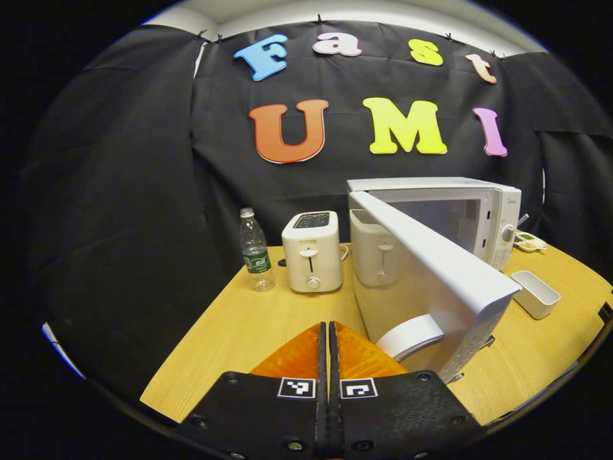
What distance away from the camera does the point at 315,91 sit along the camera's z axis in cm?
67.0

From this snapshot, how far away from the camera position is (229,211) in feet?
2.616

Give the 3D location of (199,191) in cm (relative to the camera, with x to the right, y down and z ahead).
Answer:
(-41.3, -16.4, 72.5)

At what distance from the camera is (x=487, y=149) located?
63.2 cm

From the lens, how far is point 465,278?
0.264ft

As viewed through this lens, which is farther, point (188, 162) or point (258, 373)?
point (188, 162)

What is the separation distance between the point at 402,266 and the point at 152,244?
29.07 inches

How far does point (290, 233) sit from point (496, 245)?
1.530ft

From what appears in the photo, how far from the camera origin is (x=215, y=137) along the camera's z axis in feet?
2.272

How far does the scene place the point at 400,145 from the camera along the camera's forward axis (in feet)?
2.340

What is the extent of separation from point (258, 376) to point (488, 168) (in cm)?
110.1

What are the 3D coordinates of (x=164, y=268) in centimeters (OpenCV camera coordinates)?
(-50.8, 14.9, 61.4)

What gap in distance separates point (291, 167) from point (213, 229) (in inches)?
16.11

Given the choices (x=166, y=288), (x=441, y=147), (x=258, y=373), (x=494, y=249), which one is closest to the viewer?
(x=258, y=373)

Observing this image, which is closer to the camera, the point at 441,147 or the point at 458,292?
the point at 458,292

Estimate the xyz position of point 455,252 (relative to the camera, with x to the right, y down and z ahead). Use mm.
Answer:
(94, 16, 109)

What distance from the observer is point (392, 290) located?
0.567ft

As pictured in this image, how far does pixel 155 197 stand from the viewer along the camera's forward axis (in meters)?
0.577

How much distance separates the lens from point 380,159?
0.735m

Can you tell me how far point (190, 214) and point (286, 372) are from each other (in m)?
0.767

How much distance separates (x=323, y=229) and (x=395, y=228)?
0.268 meters

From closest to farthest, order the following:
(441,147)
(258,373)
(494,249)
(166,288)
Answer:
1. (258,373)
2. (494,249)
3. (166,288)
4. (441,147)

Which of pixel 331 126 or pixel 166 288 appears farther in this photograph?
pixel 331 126
